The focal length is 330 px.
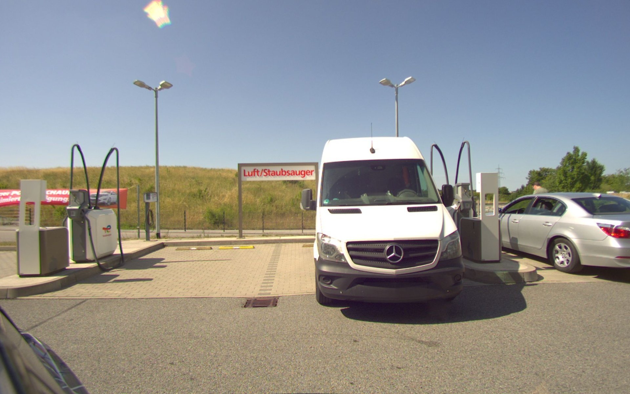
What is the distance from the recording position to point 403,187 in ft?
19.6

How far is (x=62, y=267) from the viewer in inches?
240

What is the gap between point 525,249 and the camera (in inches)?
285

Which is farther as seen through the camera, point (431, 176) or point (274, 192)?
point (274, 192)

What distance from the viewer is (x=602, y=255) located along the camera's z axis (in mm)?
5439

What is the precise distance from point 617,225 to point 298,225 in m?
27.6

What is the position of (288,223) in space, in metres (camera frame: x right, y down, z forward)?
(-2.15, 2.69, 32.49)

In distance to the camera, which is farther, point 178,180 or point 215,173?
point 215,173

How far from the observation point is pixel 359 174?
5329mm

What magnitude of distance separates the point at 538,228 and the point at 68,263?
948 centimetres

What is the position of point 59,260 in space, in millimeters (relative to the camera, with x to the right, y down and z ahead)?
(-4601, 1149, 6003)

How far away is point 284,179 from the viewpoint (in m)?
10.5

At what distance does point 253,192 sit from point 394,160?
35515mm

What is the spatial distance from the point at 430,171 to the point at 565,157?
982 inches

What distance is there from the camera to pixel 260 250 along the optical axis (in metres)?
9.37

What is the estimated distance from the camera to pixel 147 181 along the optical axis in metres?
41.8

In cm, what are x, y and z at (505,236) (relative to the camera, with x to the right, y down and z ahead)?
(356, 72, 597)

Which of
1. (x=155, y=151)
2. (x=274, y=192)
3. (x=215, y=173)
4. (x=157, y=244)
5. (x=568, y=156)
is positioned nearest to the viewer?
(x=157, y=244)

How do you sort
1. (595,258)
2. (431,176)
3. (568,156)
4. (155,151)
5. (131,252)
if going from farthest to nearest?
(568,156) → (155,151) → (131,252) → (595,258) → (431,176)

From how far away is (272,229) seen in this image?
27.9m

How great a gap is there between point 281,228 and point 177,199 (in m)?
13.9

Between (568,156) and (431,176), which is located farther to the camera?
(568,156)

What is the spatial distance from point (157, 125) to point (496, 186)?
10052mm
